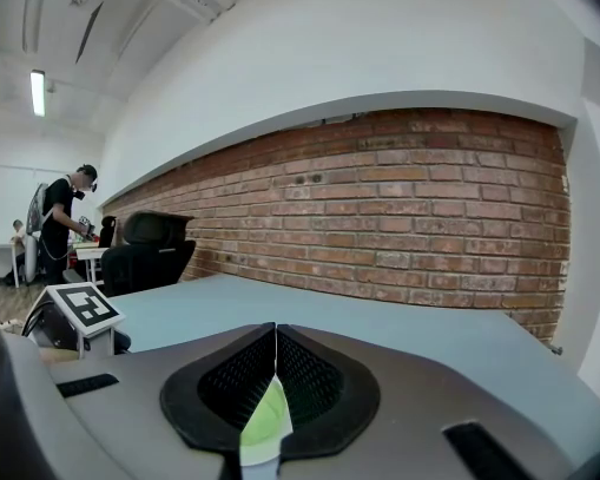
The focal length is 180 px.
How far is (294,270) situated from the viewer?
0.700 metres

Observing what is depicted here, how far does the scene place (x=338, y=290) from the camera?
633 millimetres

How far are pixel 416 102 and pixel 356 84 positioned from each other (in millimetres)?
198

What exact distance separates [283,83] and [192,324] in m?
0.844

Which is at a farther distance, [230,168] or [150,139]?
[150,139]

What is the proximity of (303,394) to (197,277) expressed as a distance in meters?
1.072

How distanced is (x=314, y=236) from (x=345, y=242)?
0.118 meters

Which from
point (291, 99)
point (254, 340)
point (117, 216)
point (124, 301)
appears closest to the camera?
point (254, 340)

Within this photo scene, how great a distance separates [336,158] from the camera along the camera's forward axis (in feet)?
2.028

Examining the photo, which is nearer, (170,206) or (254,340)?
(254,340)

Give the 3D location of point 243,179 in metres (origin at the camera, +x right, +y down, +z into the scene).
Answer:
(-0.264, -0.287, 0.787)

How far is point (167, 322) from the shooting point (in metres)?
0.347

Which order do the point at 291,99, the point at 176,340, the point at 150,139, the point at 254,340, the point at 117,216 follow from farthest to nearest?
the point at 117,216
the point at 150,139
the point at 291,99
the point at 176,340
the point at 254,340

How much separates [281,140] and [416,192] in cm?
56.0

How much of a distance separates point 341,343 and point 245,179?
818mm

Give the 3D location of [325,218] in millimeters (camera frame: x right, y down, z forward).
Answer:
(95, -77, 645)

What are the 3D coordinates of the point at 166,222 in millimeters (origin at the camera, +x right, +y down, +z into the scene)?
(-524, -68, 587)

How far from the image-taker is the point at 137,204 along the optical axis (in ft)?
4.472

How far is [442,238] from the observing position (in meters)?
0.496

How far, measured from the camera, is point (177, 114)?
818mm

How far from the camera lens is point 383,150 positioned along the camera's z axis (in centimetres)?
55.3

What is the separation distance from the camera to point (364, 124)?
1.862 feet

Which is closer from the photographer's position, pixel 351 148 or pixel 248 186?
pixel 351 148
